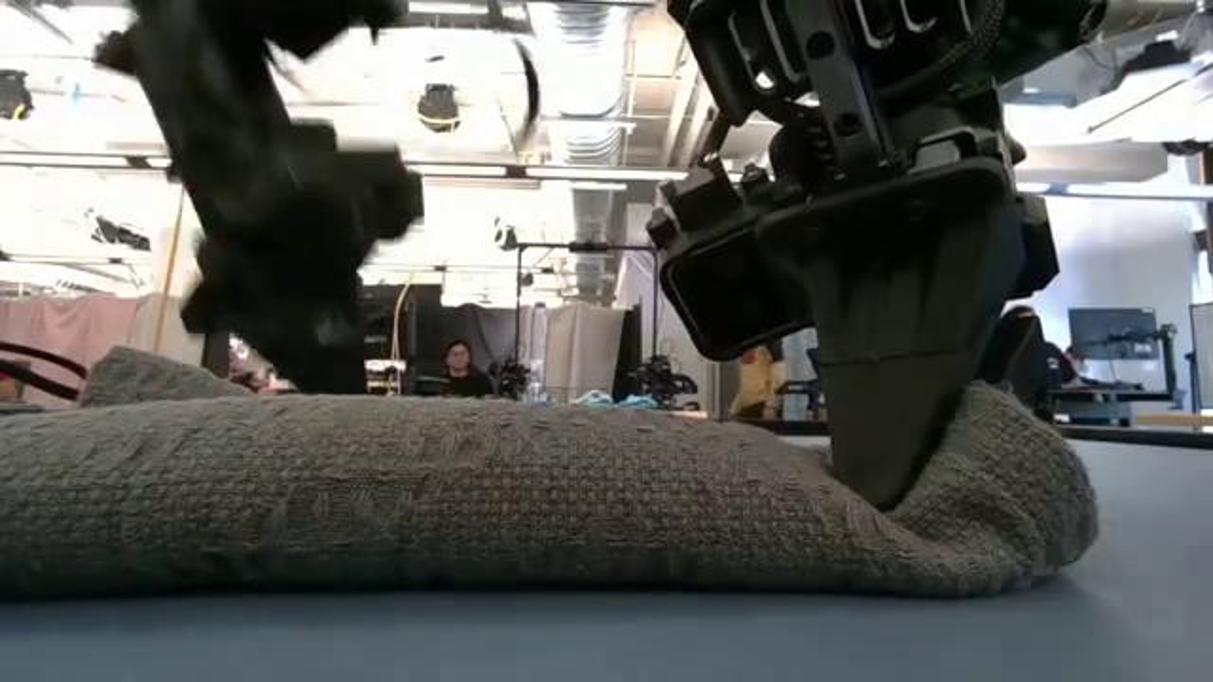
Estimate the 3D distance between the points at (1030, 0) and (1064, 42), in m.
0.023
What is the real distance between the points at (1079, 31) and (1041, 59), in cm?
1.5
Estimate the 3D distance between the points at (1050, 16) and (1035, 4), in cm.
0.8
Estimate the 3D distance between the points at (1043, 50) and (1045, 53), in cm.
0.4
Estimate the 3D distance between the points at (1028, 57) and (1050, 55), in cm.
0.9
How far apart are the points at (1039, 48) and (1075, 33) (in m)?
0.012
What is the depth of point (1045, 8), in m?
0.231
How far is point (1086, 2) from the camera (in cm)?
23.0
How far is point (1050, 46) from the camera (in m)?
0.239
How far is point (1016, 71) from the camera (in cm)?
25.8
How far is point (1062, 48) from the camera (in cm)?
24.2
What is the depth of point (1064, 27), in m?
0.234
